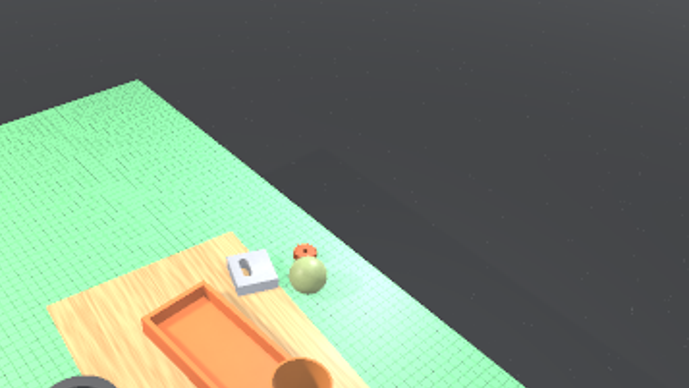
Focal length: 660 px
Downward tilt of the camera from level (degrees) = 39
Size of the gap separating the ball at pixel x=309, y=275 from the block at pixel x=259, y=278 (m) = 0.015
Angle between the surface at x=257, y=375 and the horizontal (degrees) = 0
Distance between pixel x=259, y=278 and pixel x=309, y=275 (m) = 0.079
